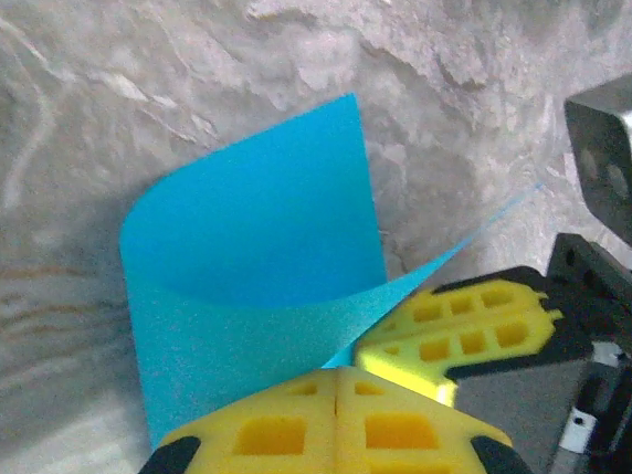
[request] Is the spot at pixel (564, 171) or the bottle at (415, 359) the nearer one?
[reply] No bottle visible.
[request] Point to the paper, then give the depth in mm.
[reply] (255, 241), 108mm
